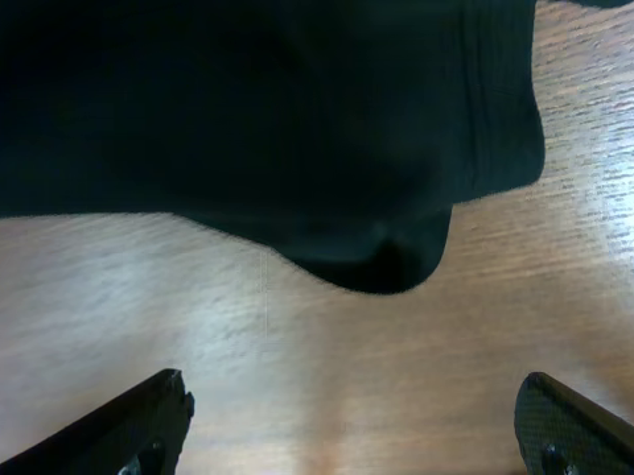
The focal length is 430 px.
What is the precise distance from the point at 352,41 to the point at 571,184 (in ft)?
0.265

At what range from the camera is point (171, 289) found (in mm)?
188

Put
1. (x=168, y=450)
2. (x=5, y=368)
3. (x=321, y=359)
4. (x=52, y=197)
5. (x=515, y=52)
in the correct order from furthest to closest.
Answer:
(x=5, y=368)
(x=321, y=359)
(x=52, y=197)
(x=515, y=52)
(x=168, y=450)

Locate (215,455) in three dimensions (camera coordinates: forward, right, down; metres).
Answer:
(0.251, -0.057, 0.126)

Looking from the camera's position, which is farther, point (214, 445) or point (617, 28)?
point (214, 445)

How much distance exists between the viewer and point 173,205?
0.149m

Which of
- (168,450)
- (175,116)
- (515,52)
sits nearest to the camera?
(168,450)

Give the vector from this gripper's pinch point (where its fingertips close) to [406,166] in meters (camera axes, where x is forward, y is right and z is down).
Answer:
(0.028, 0.019, -0.055)

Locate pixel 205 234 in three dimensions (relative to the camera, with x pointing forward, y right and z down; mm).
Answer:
(169, -42, -1)

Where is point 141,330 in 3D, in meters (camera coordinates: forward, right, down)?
(0.206, -0.081, 0.043)

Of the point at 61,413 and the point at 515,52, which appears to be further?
the point at 61,413

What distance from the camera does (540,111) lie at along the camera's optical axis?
4.74 inches

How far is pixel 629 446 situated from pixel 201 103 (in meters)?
0.128

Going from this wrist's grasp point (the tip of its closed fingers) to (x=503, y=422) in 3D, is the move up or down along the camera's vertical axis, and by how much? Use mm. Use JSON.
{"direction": "down", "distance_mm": 51}

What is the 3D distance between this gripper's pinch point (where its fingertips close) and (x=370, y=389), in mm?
109

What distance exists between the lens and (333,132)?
4.90 inches

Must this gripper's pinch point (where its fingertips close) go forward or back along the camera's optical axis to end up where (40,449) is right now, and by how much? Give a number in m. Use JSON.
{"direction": "back", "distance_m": 0.031}

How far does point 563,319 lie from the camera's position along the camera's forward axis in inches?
6.14

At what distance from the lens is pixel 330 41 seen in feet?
0.380

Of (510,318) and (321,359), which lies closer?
(510,318)

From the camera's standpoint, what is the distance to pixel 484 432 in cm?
19.7

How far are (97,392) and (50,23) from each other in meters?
0.188

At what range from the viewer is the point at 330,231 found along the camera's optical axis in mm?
140

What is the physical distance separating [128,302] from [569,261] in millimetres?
181

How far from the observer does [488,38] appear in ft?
0.358

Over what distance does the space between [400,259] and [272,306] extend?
62 mm
